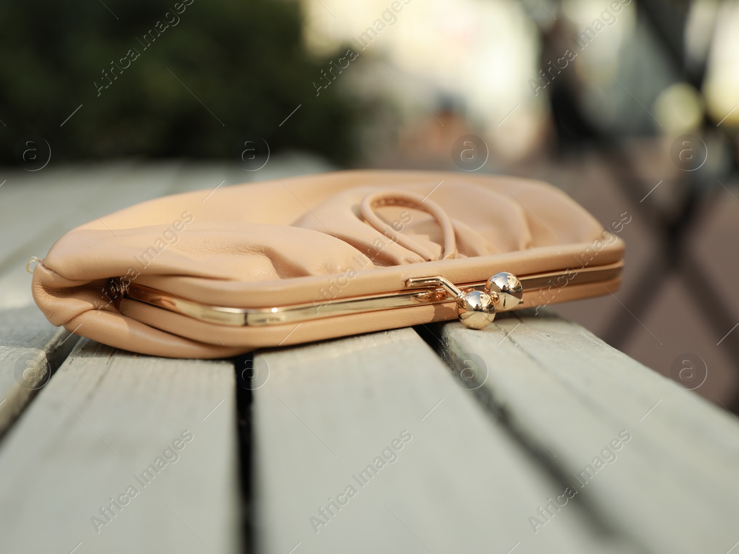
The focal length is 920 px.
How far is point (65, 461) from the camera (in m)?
0.294
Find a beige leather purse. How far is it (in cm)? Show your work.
Pixel: (321, 263)
Endpoints: (32, 285), (614, 237)
Apparent span = √((614 − 32)² + (285 − 237)²) = 584 px
True span ≈ 24.4 cm
Depth = focal length × true span / apparent span = 920 × 24.4 / 584 = 38.4 cm
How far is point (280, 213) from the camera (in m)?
0.463
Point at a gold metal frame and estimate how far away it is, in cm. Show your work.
Pixel: (358, 303)
Endpoints: (123, 296), (621, 272)
Apparent span = √((621 − 123)² + (296 − 272)²) = 499 px
True span ≈ 20.0 cm
Depth = focal length × true span / apparent span = 920 × 20.0 / 499 = 36.9 cm
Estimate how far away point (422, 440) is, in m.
0.302
